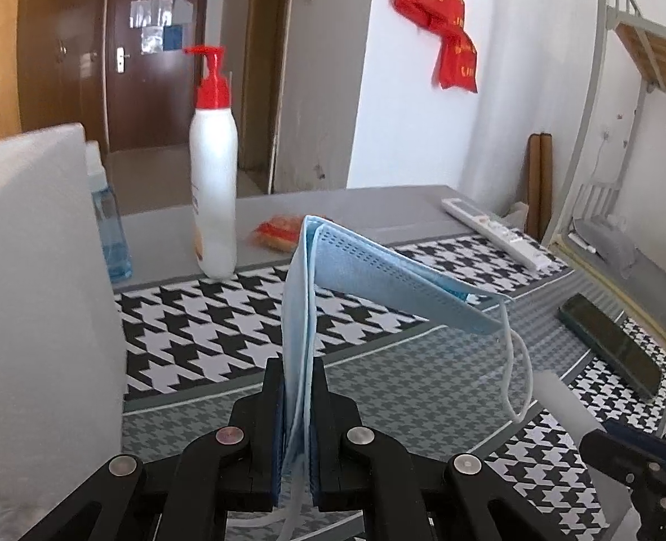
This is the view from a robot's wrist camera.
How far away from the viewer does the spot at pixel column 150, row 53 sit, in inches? Depth: 102.2in.
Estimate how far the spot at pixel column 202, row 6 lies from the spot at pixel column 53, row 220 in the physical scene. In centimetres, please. I'd say 380.5cm.
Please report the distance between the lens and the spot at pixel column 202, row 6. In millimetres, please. That's 2568mm.
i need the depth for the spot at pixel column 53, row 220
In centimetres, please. Approximately 10.3cm.
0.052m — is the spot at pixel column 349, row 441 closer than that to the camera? No.
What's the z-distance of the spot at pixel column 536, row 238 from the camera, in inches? Around 86.2in.
